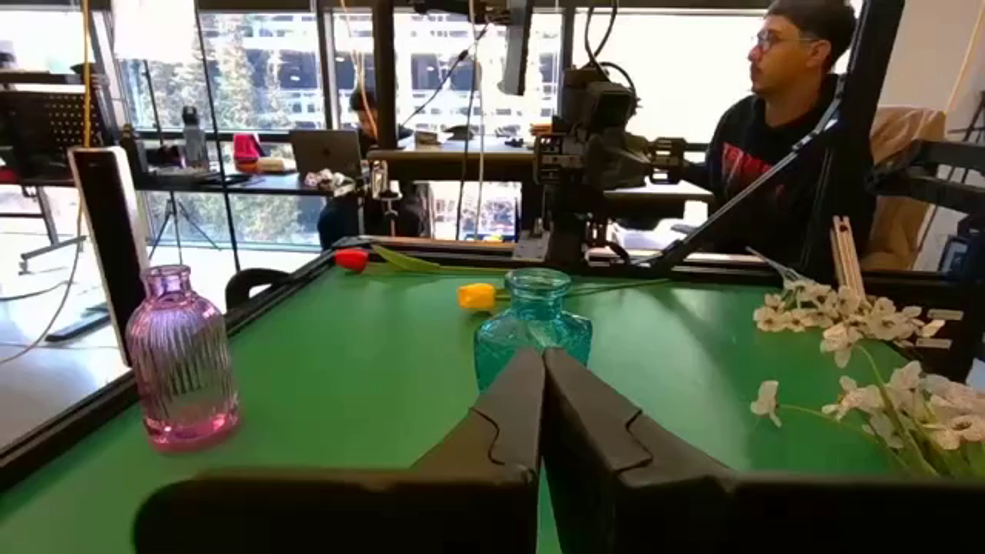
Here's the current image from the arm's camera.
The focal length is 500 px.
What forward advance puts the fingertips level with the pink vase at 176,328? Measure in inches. The gripper's remaining advance to be level with the pink vase at 176,328 is 8.4 in.
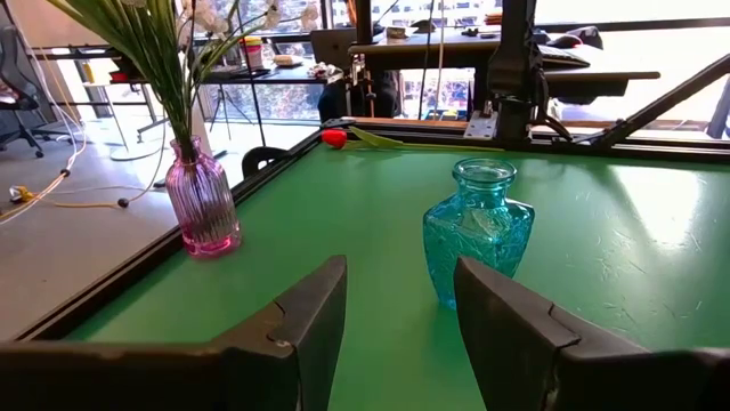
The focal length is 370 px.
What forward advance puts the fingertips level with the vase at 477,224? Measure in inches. The gripper's remaining advance to be level with the vase at 477,224 is 6.2 in.
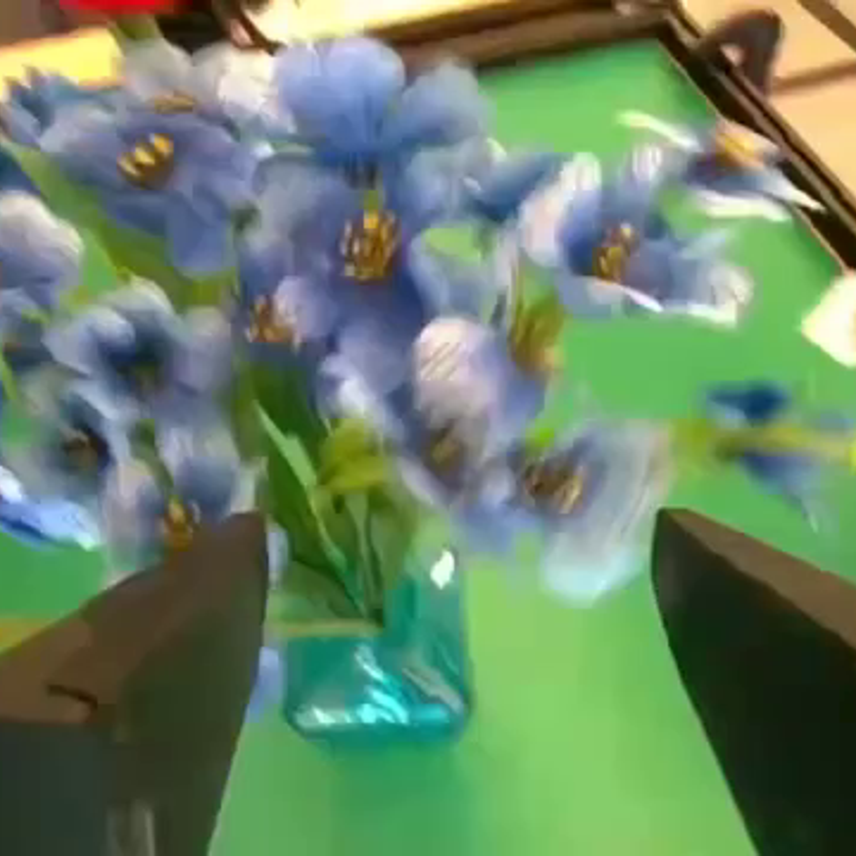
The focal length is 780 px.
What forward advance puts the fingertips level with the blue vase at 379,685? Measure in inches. The gripper's remaining advance to be level with the blue vase at 379,685 is 5.0 in.
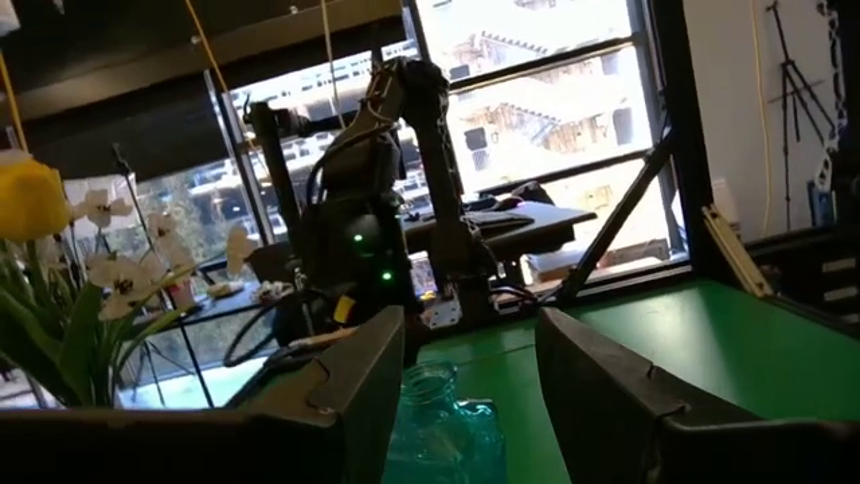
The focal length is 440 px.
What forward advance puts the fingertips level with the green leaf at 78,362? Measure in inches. The gripper's remaining advance to be level with the green leaf at 78,362 is 5.7 in.
